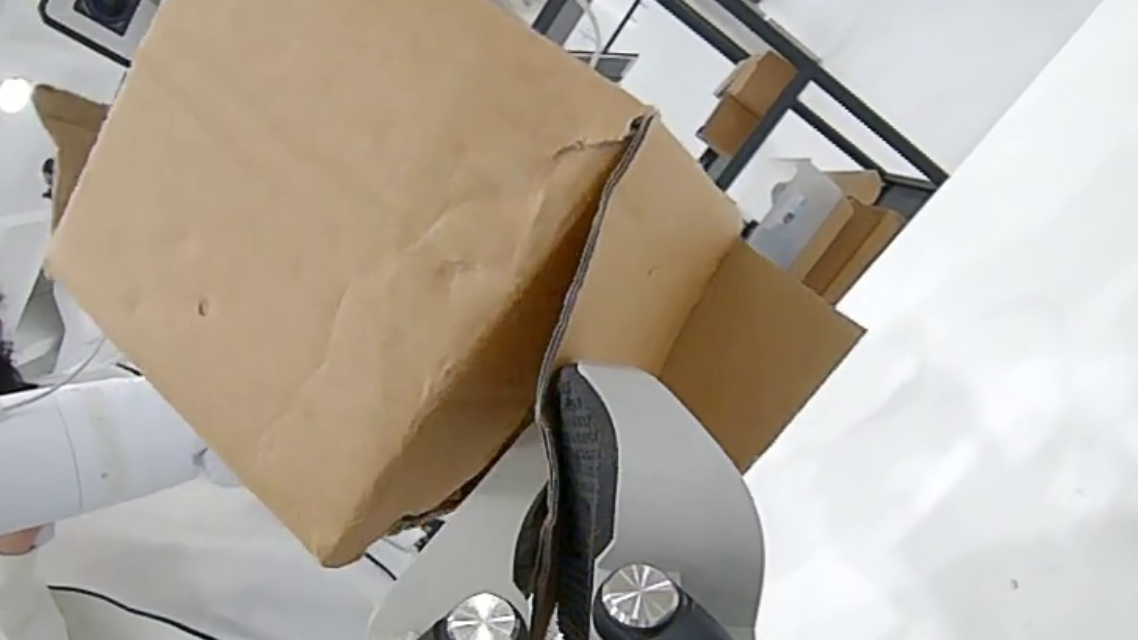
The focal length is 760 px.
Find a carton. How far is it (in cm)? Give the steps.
Location: (352, 208)
Edges: (210, 445), (587, 68)
Apparent size = √((587 - 210)² + (445 - 68)²) = 533 px
Real size ≈ 8.3 cm
Distance = focal length × real size / apparent size = 760 × 8.3 / 533 = 11.8 cm
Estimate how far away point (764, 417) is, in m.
0.16
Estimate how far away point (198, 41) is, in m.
0.12
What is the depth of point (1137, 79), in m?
0.38
